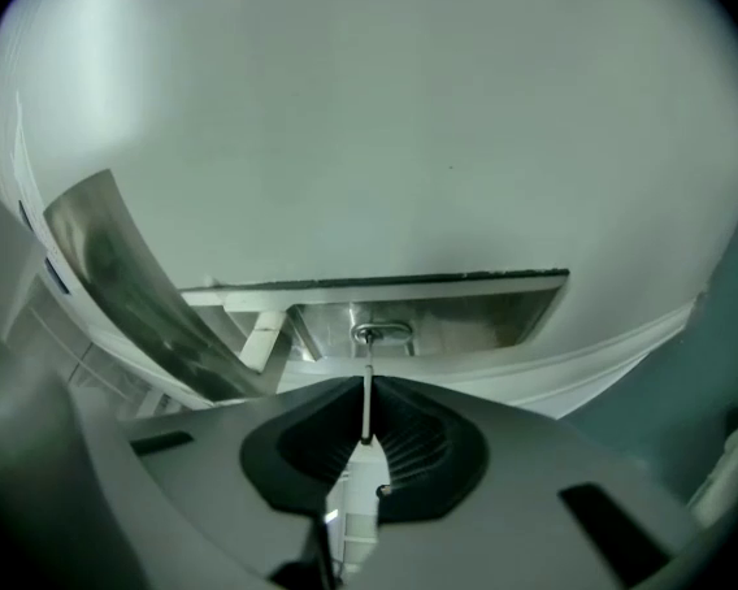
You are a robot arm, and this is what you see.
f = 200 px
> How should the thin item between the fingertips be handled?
Grip it gently and keep it straight so that it doesn't bend or slip.
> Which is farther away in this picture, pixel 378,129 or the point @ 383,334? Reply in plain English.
It would be the point @ 383,334.
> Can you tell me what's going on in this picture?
A gripper with dark fingertips holds a thin, pale rod-like item in front of a white panel that has a slot-like opening with shiny metal inside.
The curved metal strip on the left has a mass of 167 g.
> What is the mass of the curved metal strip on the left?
167 g
